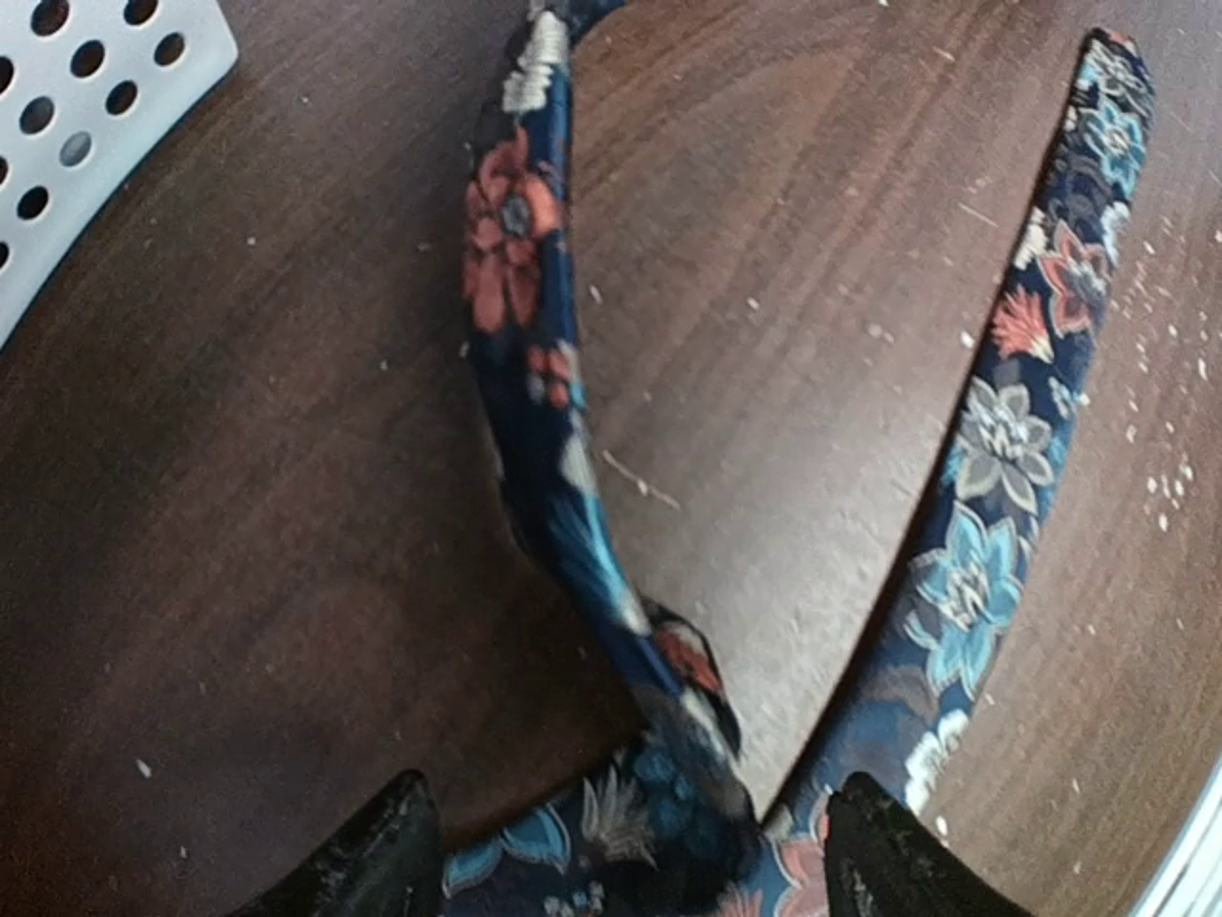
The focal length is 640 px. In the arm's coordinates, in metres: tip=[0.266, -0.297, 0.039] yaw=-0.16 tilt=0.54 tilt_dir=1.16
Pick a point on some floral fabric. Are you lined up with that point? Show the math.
Floral fabric: pixel (655, 835)
Going straight down, the gripper lands at: (612, 752)
Error right in the image ≈ 0.008 m
Error up in the image ≈ -0.018 m
Image right, in the arm's axes = (cos(yaw), sin(yaw)) = (cos(-0.16), sin(-0.16)) = (0.987, -0.159)
Image up, in the arm's axes = (-sin(yaw), cos(yaw)) = (0.159, 0.987)
Move = error right · image right + error up · image up = 0.008 · (0.987, -0.159) + (-0.018) · (0.159, 0.987) = (0.005, -0.019) m
Target = tip + move = (0.266, -0.297) + (0.005, -0.019) = (0.271, -0.316) m
Length of the move = √(0.005² + (-0.019)²) = 0.01965 m
Lined up (within 0.02 m)? 0.01965 < 0.02, so yes
